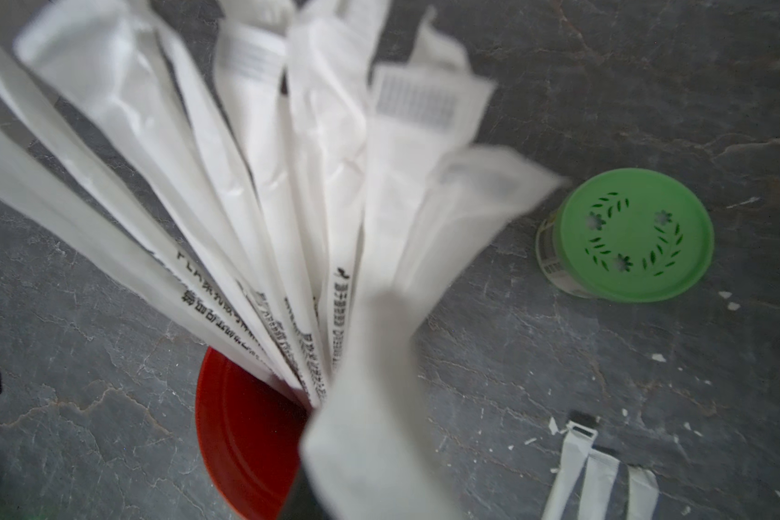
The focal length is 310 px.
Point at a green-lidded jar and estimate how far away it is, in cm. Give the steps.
Location: (625, 240)
Edges: (624, 168), (624, 301)
Apparent size = 301 - 168 = 133 px
True size ≈ 6.6 cm
Depth = focal length · true size / apparent size = 310 · 6.6 / 133 = 15.4 cm
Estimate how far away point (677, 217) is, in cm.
15.8
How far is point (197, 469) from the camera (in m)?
0.252
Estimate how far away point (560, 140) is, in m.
0.223
